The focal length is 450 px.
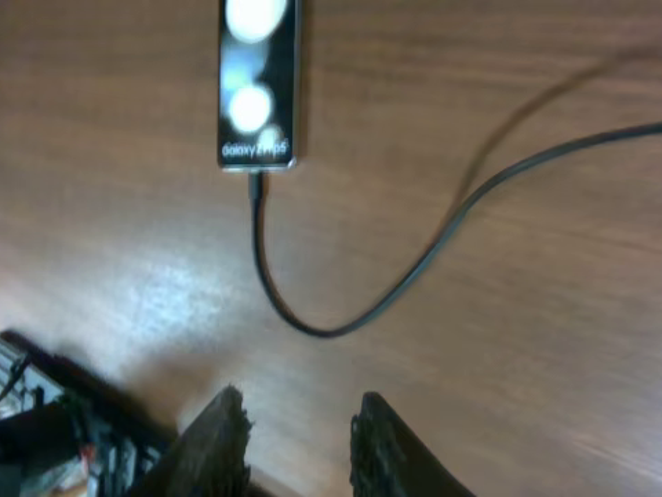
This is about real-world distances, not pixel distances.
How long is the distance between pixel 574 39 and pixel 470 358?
0.583 feet

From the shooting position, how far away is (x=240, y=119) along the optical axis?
1.087ft

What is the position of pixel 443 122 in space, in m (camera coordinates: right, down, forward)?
(0.065, -0.074, 0.265)

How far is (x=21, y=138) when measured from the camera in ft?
1.629

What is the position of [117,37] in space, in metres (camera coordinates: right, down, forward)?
(-0.199, -0.196, 0.402)

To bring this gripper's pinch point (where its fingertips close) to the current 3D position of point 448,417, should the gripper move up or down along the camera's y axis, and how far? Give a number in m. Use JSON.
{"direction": "down", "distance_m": 0.067}

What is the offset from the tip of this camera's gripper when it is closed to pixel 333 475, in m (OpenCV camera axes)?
(0.007, 0.126, 0.222)

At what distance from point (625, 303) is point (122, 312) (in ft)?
1.312

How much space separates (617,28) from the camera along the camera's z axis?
0.223 meters

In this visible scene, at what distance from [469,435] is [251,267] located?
0.612 ft

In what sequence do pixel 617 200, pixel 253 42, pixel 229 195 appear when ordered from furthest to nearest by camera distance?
pixel 229 195 > pixel 253 42 > pixel 617 200

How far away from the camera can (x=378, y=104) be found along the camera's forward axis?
0.284 metres

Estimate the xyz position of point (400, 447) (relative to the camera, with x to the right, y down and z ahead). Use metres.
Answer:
(0.010, 0.030, 0.069)

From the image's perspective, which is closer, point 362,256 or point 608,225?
point 608,225

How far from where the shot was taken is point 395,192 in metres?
0.282

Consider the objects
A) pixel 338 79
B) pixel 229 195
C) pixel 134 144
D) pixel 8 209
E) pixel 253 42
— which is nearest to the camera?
pixel 338 79

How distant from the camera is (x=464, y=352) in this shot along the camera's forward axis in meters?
0.268

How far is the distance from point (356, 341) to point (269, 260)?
0.088 m

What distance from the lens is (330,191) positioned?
304mm

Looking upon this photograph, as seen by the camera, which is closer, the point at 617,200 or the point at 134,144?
the point at 617,200

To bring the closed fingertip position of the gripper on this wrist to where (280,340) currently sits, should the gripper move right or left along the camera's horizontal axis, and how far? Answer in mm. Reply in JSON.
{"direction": "left", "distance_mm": 32}

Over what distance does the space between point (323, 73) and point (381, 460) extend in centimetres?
27.3

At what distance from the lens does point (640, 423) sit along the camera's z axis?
22.9 centimetres

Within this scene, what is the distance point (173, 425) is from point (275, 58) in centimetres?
32.3

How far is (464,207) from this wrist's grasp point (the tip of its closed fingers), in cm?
19.6

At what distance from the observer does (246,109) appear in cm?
32.8

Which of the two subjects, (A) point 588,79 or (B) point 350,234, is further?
(B) point 350,234
